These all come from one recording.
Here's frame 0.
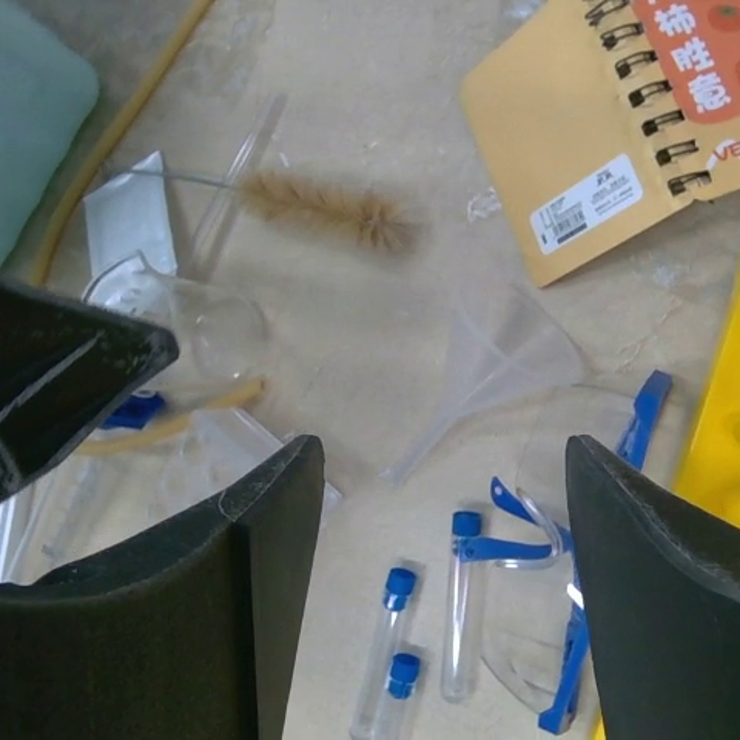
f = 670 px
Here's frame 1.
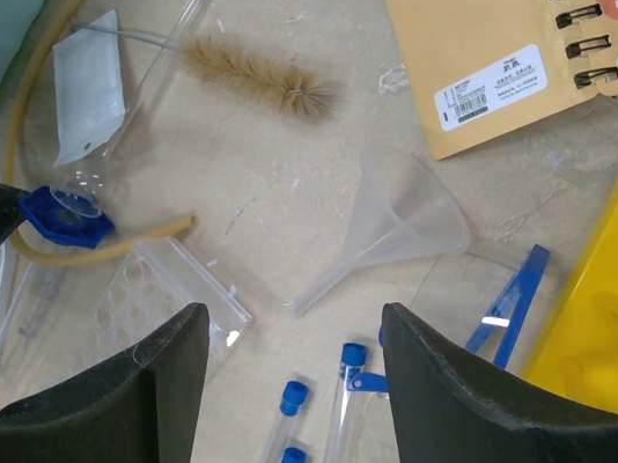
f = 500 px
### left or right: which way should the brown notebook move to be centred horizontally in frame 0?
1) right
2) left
2

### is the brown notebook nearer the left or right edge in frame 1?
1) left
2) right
2

